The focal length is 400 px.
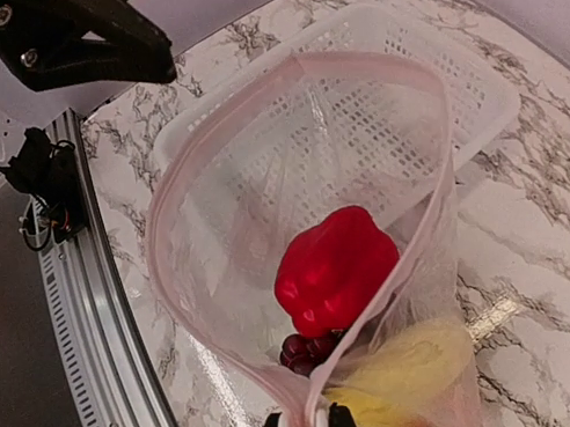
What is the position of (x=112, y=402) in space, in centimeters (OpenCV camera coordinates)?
(-21.6, 23.3, 42.8)

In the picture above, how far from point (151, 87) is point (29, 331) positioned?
46.5 centimetres

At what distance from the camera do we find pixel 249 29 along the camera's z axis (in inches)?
26.51

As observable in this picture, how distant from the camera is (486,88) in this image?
37.8cm

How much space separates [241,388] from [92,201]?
0.380 m

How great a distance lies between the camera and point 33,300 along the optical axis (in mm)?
535

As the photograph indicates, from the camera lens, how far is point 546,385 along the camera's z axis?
0.314 m

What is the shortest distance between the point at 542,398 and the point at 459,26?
542 millimetres

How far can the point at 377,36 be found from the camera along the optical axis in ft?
1.598

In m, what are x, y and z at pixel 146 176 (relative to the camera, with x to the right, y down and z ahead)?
(-0.208, -0.056, 0.576)

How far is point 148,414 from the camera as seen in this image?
0.411 meters

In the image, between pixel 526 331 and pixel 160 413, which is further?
pixel 160 413

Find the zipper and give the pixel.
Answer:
(182,166)

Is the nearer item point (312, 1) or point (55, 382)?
point (55, 382)

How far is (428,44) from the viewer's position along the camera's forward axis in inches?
16.60

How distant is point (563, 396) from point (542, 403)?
0.025 meters

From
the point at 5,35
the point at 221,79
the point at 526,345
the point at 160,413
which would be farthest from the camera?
the point at 221,79

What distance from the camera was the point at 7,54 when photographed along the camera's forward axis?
0.105 m
